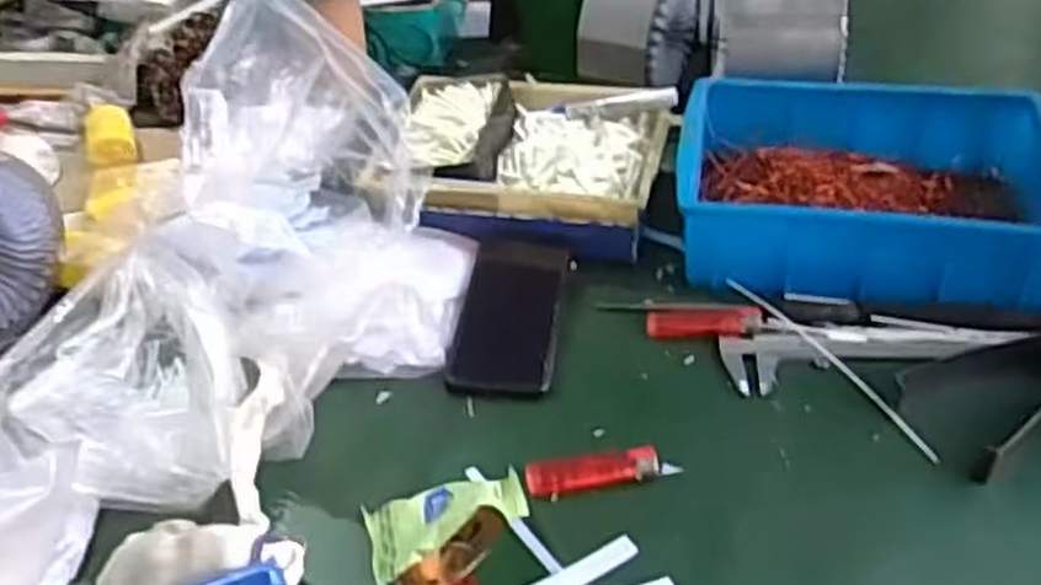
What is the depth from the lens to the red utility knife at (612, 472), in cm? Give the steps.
Edges: (527, 491), (681, 469)
Real size parallel to the image plane ≈ 10.0 cm
Size in the image = √((681 − 527)² + (491 − 469)²) = 156 px
Focal length ≈ 940 px
Depth = focal length × real size ÷ size in the image = 940 × 10.0 ÷ 156 = 60.3 cm
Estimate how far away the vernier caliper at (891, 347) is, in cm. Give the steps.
Edges: (737, 390), (1026, 333)
Real size parallel to the image plane ≈ 21.3 cm
Size in the image = √((1026 − 737)² + (390 − 333)²) = 295 px
Depth = focal length × real size ÷ size in the image = 940 × 21.3 ÷ 295 = 67.9 cm
